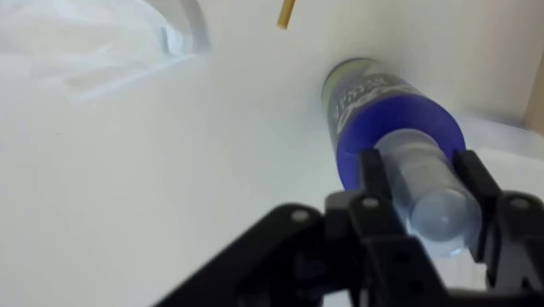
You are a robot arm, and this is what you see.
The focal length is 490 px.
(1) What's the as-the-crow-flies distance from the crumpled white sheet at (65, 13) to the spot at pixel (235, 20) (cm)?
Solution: 10
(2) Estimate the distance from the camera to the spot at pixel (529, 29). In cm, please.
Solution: 32
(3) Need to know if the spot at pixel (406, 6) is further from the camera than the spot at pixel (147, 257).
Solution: no
